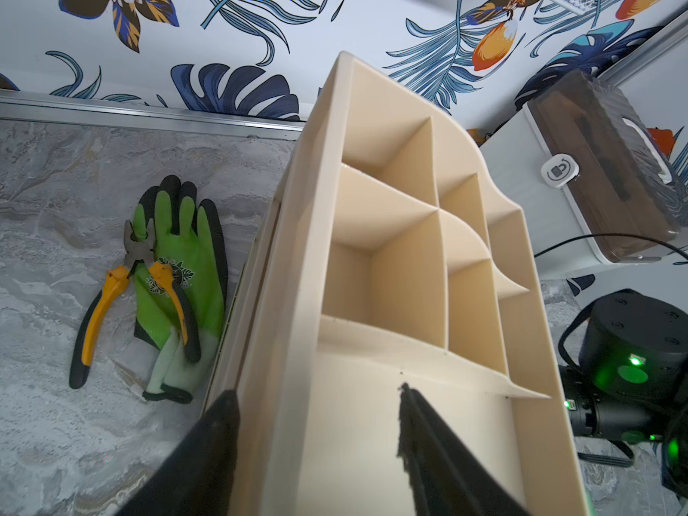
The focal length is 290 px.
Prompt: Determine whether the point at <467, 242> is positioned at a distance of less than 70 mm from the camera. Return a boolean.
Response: false

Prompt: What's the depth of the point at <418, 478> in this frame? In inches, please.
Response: 3.4 in

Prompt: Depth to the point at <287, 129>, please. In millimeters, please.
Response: 466 mm

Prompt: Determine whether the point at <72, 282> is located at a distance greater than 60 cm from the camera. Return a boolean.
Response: false

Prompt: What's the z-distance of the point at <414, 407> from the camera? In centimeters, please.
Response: 8.9 cm

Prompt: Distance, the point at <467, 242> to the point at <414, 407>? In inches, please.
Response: 3.2 in

